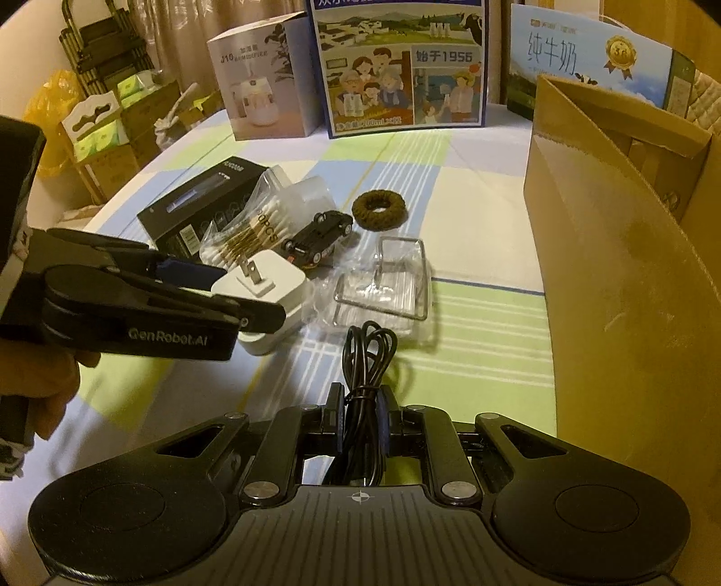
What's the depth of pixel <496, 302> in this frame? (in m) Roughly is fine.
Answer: 0.22m.
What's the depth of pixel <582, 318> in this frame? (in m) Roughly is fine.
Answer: 0.14m.
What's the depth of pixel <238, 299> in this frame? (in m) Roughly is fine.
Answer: 0.17m.
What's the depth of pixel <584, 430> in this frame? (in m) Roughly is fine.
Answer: 0.12m.
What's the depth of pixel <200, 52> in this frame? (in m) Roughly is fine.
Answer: 1.15m.
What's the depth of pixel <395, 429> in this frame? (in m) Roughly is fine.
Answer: 0.09m.
